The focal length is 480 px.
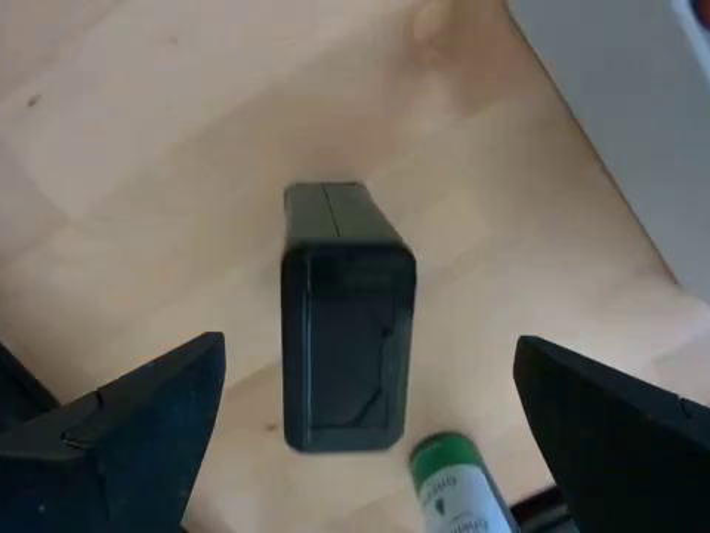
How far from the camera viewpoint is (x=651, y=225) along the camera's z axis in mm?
194

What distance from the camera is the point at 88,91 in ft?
0.525

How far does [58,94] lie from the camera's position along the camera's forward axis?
6.25 inches

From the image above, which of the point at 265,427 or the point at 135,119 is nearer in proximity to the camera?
the point at 135,119

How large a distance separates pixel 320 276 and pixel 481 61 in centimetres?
11.8

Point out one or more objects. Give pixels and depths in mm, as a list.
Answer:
- green-capped bottle (453, 487): 208 mm
- small black box (348, 311): 108 mm

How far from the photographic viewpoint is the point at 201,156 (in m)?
0.173

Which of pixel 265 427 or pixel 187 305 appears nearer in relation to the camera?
pixel 187 305

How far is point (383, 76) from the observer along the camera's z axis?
0.173 meters

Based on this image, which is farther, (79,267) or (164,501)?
(79,267)

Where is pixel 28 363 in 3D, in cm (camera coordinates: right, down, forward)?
(-13.8, 4.1, 19.1)

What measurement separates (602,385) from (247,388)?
16.0 centimetres

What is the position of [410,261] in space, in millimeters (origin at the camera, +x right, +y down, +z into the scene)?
(12, -1, 107)

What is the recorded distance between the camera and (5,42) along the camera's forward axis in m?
0.151

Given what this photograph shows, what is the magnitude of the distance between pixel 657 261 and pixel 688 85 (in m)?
0.125

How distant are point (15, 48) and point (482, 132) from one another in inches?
6.56

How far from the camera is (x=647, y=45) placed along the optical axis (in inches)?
4.54

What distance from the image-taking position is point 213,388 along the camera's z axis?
0.096 m
